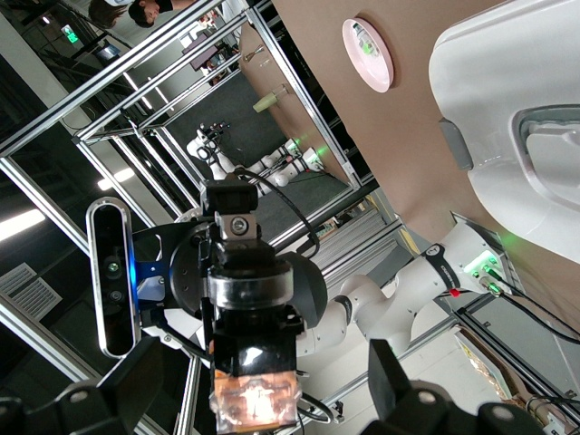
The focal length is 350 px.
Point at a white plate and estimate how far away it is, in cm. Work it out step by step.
Position in the image: (369, 54)
Opposite edges: (348, 19), (389, 87)
Span in pixels = sqrt((389 - 348)**2 + (87 - 19)**2) = 79 px
Real span ~ 17.9 cm
Depth = focal length * real span / span in pixels = 350 * 17.9 / 79 = 79.3 cm
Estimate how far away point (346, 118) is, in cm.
138.0
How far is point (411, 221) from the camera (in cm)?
144.5
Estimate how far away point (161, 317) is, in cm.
33.2
